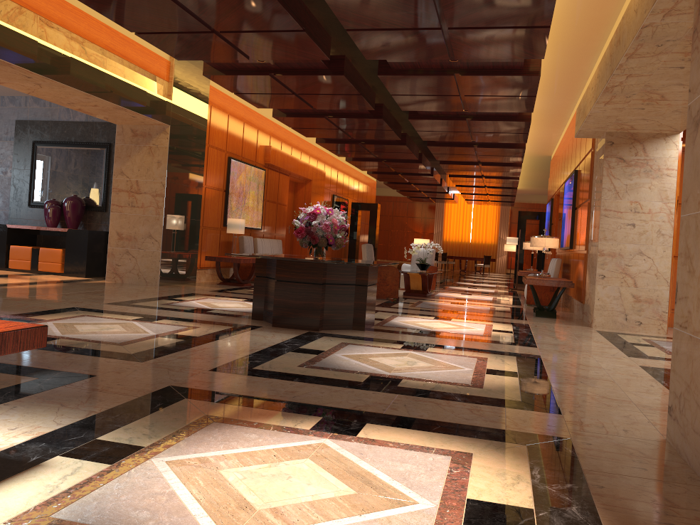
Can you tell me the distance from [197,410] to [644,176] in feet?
24.3

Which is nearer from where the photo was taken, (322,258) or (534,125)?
(322,258)

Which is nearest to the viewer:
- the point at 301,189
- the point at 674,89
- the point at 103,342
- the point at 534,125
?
the point at 103,342

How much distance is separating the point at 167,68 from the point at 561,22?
631 centimetres

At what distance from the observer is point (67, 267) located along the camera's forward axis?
11448 millimetres

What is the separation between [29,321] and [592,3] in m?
7.43

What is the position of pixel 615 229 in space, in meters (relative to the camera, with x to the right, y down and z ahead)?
(3.67, -0.46, 8.70)

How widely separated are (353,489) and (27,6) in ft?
24.5

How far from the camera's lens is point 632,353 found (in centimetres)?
658

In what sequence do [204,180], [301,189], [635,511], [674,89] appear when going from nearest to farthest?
[635,511]
[674,89]
[204,180]
[301,189]

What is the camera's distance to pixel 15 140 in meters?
12.6

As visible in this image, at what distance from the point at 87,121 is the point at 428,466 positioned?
38.0 ft

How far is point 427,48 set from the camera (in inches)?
287

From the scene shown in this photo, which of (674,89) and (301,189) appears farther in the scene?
(301,189)

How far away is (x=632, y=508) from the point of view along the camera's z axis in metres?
2.41

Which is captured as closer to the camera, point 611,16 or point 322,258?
point 322,258

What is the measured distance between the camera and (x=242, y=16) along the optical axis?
667cm

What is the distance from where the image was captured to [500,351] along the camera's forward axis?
605 centimetres

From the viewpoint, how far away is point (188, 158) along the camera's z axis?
11324 mm

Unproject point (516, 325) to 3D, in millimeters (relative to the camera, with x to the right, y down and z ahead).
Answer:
(2229, 839, 8460)

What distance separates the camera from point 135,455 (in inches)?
102

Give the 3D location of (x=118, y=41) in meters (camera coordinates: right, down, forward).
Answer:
(-3.42, -3.26, 9.19)

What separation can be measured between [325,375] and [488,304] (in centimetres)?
768
